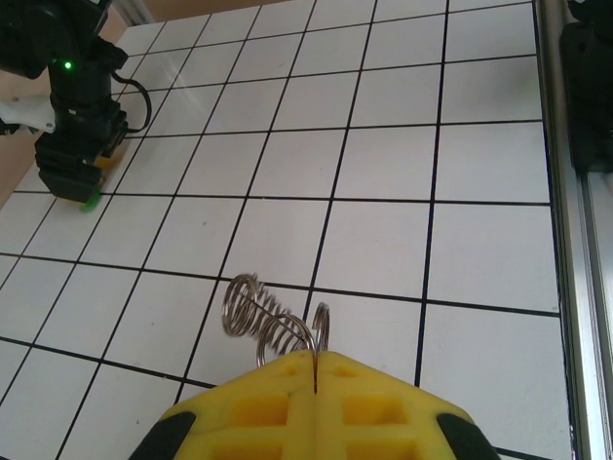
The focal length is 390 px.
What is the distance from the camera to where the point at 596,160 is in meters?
0.332

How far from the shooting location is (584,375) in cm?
26.1

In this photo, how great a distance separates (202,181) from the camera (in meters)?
0.470

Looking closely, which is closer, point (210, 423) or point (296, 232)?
point (210, 423)

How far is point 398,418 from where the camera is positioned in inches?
2.68

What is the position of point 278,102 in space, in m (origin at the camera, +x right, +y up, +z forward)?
(-0.037, 0.167, 0.506)

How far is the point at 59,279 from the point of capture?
17.91 inches

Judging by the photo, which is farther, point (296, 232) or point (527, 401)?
point (296, 232)

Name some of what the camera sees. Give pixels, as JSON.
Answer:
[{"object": "keyring", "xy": [275, 322]}]

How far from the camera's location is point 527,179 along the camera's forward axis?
350mm

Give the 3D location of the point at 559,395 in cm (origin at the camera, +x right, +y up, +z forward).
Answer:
(17.4, -11.3, 26.1)

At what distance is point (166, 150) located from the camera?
522 millimetres

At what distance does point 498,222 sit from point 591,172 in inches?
3.72

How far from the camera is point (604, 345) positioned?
0.883 ft

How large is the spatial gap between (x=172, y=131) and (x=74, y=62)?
0.189 m

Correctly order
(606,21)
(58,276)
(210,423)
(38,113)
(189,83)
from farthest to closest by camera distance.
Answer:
(189,83), (58,276), (38,113), (606,21), (210,423)

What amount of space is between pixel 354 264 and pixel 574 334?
0.577 ft

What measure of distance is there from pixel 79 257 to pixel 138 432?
0.766 feet
